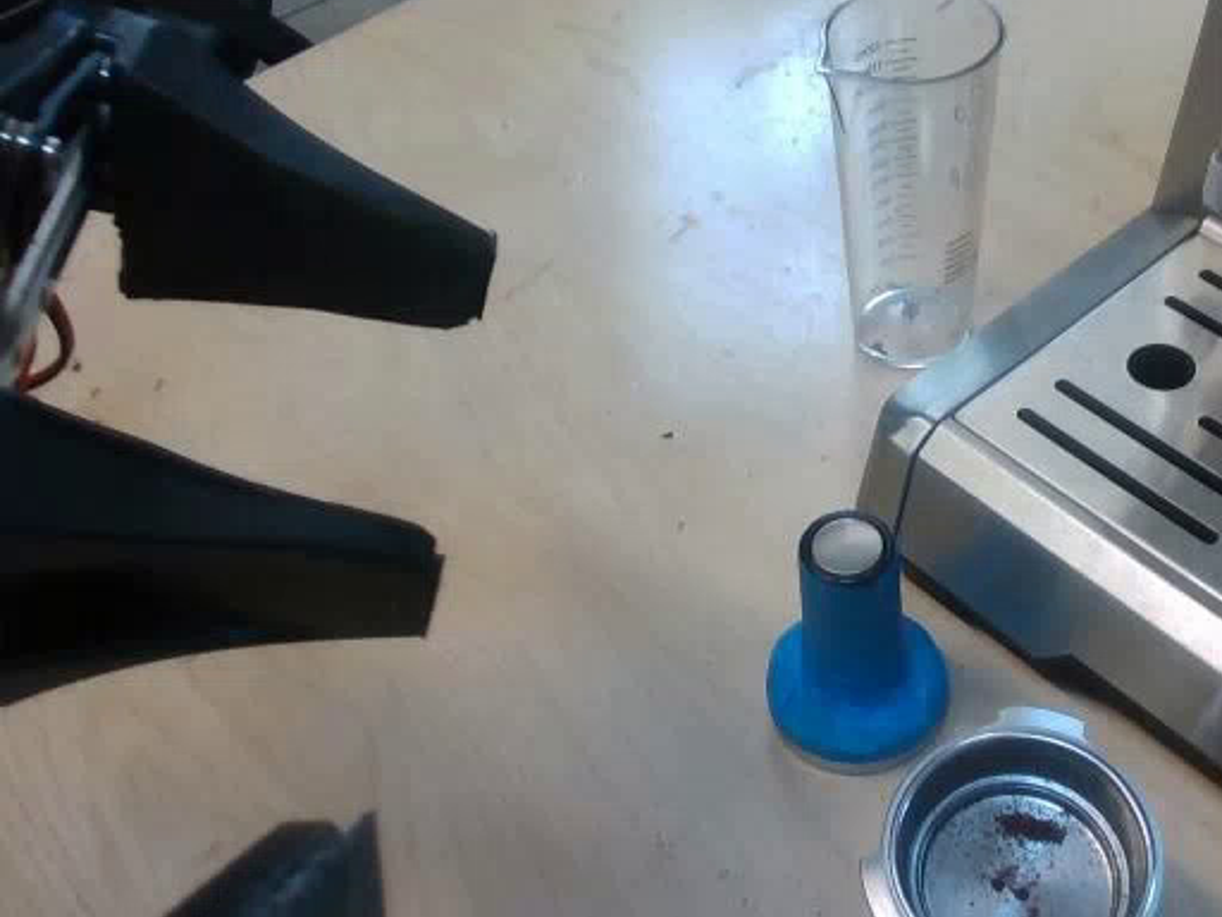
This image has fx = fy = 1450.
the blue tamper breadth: 1.7 inches
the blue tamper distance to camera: 15.1 inches
